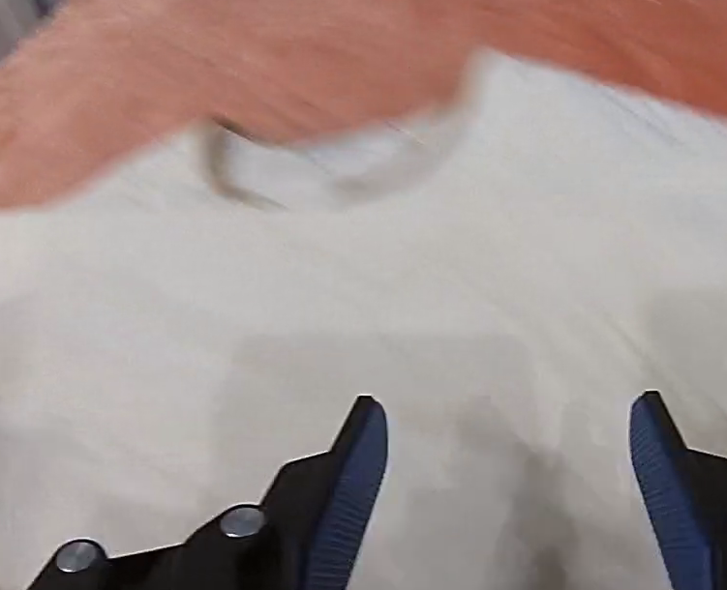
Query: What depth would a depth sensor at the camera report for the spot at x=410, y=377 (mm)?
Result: Roughly 210 mm from the viewpoint.
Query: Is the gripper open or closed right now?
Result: It's open, with a clear gap between the two fingers.
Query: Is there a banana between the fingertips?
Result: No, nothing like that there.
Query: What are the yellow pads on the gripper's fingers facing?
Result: The pads are blue, not yellow, and face each other.
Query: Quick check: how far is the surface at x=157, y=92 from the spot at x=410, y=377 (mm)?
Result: It comes to 417 mm.
